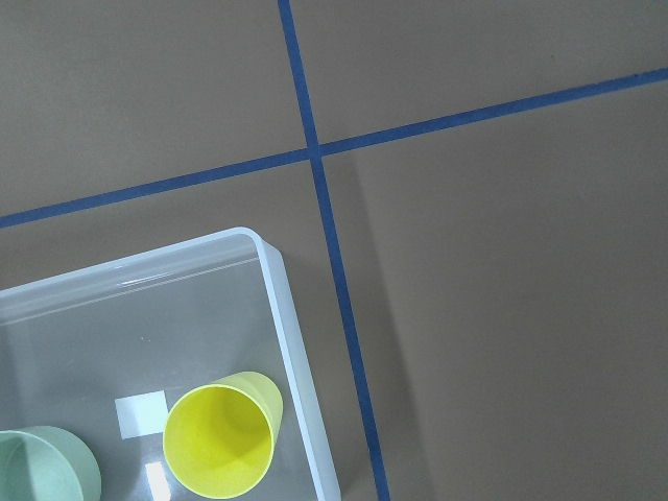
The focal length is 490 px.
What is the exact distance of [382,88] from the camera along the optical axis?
399mm

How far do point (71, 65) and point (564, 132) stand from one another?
1.374 ft

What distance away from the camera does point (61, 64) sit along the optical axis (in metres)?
0.421

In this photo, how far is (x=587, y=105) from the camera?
0.387 metres

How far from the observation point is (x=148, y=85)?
1.362 feet

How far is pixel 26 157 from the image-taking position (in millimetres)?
424

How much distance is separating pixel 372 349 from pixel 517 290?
0.126 metres

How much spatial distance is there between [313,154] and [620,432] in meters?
0.333

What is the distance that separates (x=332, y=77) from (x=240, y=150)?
0.098 meters

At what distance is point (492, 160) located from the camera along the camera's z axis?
0.393 metres

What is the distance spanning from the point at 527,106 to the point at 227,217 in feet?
0.860

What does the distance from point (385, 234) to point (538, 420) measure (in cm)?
19.3

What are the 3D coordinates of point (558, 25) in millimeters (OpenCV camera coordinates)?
(180, -183, 388)

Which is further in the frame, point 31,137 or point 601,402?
point 31,137

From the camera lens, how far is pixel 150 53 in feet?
1.362

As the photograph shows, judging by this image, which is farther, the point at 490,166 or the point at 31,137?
the point at 31,137

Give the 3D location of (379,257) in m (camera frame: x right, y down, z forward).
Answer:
(0.037, 0.003, 0.400)

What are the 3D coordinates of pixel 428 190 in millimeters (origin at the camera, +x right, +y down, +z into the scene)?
(77, -51, 397)

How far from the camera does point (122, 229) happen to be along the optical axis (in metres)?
0.417

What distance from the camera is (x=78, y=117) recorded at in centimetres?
42.0

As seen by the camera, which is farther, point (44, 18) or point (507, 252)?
point (44, 18)
